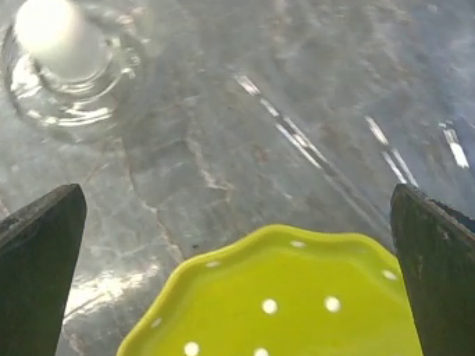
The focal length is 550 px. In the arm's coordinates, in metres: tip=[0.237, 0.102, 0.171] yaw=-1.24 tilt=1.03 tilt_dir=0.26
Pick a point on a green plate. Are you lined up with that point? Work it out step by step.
Green plate: at (275, 351)
Going straight down, the gripper lands at: (205, 211)
Error right in the picture ~ 0.038 m
Error up in the picture ~ -0.074 m
Picture right, in the arm's axes = (cos(yaw), sin(yaw)) = (cos(-1.24), sin(-1.24)) = (0.325, -0.946)
Picture up, in the arm's axes = (-sin(yaw), cos(yaw)) = (0.946, 0.325)
Move = error right * picture right + error up * picture up = 0.038 * (0.325, -0.946) + (-0.074) * (0.946, 0.325) = (-0.058, -0.060) m
New position = tip + move = (0.237, 0.102) + (-0.058, -0.060) = (0.179, 0.042) m
Distance to move = sqrt((-0.058)**2 + (-0.060)**2) = 0.083 m
Lined up (within 0.02 m)? 0.083 >= 0.02, so no
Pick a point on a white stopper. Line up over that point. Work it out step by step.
White stopper: at (53, 31)
Going straight down, the gripper lands at: (205, 211)
Error right in the picture ~ -0.063 m
Error up in the picture ~ 0.066 m
Picture right, in the arm's axes = (cos(yaw), sin(yaw)) = (cos(-1.24), sin(-1.24)) = (0.325, -0.946)
Picture up, in the arm's axes = (-sin(yaw), cos(yaw)) = (0.946, 0.325)
Move = error right * picture right + error up * picture up = -0.063 * (0.325, -0.946) + 0.066 * (0.946, 0.325) = (0.042, 0.081) m
New position = tip + move = (0.237, 0.102) + (0.042, 0.081) = (0.279, 0.183) m
Distance to move = sqrt(0.042**2 + 0.081**2) = 0.091 m
Lined up to begin with (within 0.02 m)? 0.091 >= 0.02, so no
